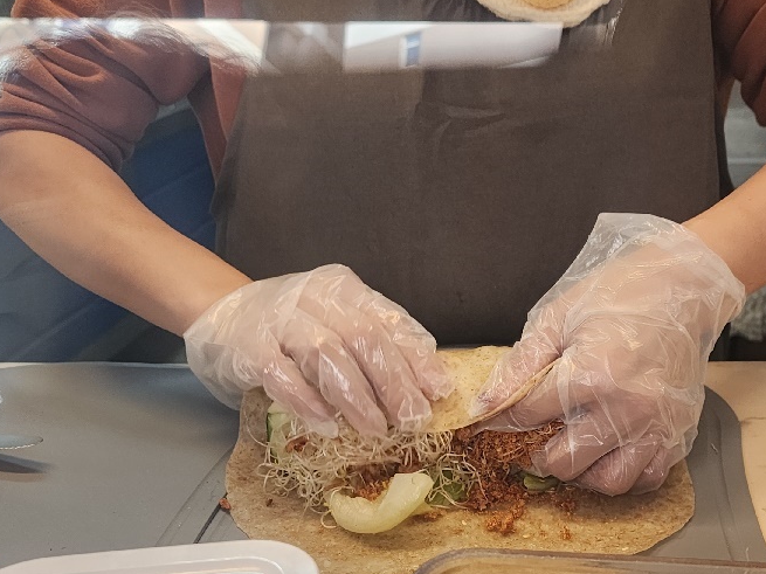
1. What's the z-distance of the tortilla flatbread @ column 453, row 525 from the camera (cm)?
Looks like 57.1 cm.
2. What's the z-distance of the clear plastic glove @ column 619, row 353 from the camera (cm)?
Looks like 55.7 cm.
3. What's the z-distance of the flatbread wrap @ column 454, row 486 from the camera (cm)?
Looks like 58.9 cm.
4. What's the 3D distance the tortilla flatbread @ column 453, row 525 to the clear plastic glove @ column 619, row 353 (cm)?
That's roughly 12.1 cm.
